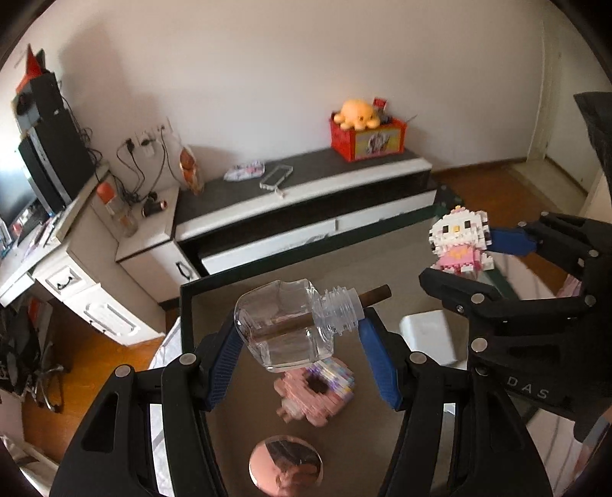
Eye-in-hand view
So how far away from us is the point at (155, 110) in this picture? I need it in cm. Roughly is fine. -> Approx. 72 centimetres.
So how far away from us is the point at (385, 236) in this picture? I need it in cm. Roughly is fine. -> Approx. 23 centimetres.
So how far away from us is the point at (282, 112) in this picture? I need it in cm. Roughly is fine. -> Approx. 93 centimetres.
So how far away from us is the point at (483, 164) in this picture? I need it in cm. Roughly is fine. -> Approx. 156 centimetres.
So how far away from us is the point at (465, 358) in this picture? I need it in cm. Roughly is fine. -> Approx. 16 centimetres.
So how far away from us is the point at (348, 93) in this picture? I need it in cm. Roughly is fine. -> Approx. 94 centimetres.
